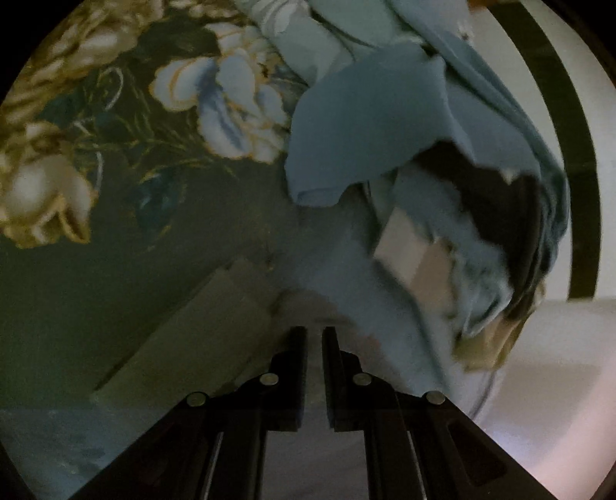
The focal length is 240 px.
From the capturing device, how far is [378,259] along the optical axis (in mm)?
244

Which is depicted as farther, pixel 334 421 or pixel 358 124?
pixel 358 124

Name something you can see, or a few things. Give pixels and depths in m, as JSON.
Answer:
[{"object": "blue cloth", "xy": [370, 119], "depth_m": 0.150}]

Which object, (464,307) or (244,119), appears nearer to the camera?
(244,119)

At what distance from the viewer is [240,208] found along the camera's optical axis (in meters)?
0.160

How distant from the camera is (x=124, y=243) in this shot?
0.109 m

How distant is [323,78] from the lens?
174mm

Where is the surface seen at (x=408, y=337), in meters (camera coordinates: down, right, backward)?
(0.091, 0.131, -0.292)

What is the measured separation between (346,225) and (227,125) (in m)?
0.142

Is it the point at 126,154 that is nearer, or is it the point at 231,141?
the point at 126,154

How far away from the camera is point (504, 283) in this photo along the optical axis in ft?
0.721

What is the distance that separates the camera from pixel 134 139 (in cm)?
10.9

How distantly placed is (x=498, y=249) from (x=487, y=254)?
20 millimetres

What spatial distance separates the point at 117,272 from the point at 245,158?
12.4 centimetres

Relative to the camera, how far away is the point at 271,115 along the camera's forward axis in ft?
0.590

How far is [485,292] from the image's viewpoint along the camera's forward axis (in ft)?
0.815

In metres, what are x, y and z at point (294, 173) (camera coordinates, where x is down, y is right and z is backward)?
(-0.078, -0.014, -0.179)

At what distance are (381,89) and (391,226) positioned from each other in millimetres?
133
